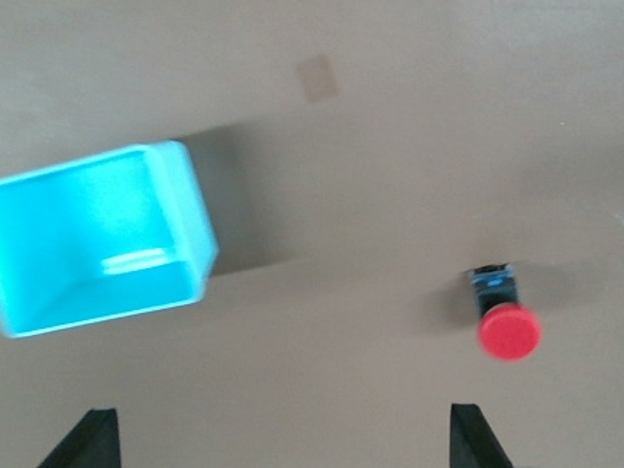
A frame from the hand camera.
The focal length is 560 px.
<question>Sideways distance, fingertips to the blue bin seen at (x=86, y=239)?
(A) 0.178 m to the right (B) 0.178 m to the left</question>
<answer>B</answer>
